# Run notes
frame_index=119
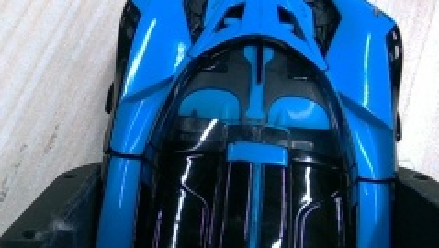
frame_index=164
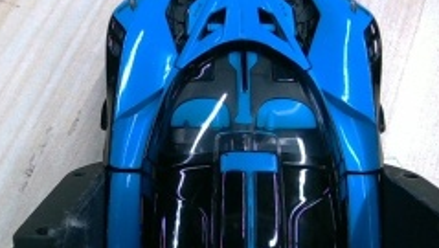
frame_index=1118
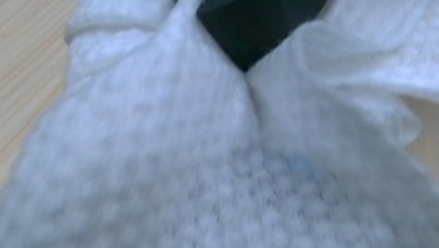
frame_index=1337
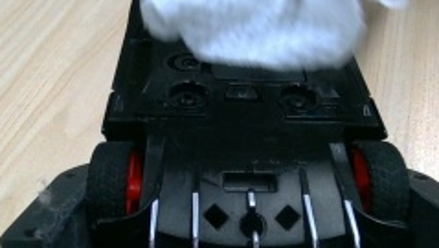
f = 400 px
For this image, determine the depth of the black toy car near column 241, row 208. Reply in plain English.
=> The black toy car near column 241, row 208 has a depth from the camera of 2.8 inches.
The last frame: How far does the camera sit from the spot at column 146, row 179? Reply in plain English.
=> Looking through the camera, the spot at column 146, row 179 is about 2.9 inches away.
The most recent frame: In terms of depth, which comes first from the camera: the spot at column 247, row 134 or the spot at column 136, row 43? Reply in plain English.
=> From the camera's viewpoint, the closer of the spot at column 247, row 134 and the spot at column 136, row 43 is the spot at column 247, row 134.
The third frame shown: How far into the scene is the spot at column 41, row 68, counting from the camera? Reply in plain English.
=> The spot at column 41, row 68 lies at roughly 8.0 inches from the camera.
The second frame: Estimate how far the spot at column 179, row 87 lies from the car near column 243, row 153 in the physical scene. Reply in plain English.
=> The segment joining the car near column 243, row 153 and the spot at column 179, row 87 has a length of 0.8 inches.
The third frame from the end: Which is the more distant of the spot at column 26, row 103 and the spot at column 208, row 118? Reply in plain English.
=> When the spot at column 26, row 103 and the spot at column 208, row 118 are compared by camera distance, the farther is the spot at column 26, row 103.
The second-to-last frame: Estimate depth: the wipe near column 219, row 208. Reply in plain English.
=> Measured from the camera, the wipe near column 219, row 208 is 2.5 inches away.
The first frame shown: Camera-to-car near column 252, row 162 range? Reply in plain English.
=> The car near column 252, row 162 is at a depth of 2.8 inches.
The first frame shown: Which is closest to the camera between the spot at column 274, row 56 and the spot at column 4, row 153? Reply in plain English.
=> Between the spot at column 274, row 56 and the spot at column 4, row 153, the one more in the foreground is the spot at column 274, row 56.
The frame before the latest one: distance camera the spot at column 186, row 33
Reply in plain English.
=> The spot at column 186, row 33 lies at roughly 2.5 inches from the camera.
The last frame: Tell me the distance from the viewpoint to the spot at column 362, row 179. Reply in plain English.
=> The distance from the camera to the spot at column 362, row 179 comes out to 3.1 inches.
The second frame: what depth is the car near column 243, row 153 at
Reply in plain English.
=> Seen from the camera, the car near column 243, row 153 lies at a depth of 3.0 inches.
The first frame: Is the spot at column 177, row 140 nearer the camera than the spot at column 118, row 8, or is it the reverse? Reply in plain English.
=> Out of the spot at column 177, row 140 and the spot at column 118, row 8, closest to the camera is the spot at column 177, row 140.
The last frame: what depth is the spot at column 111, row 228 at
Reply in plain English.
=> The camera is separated from the spot at column 111, row 228 by 2.8 inches.
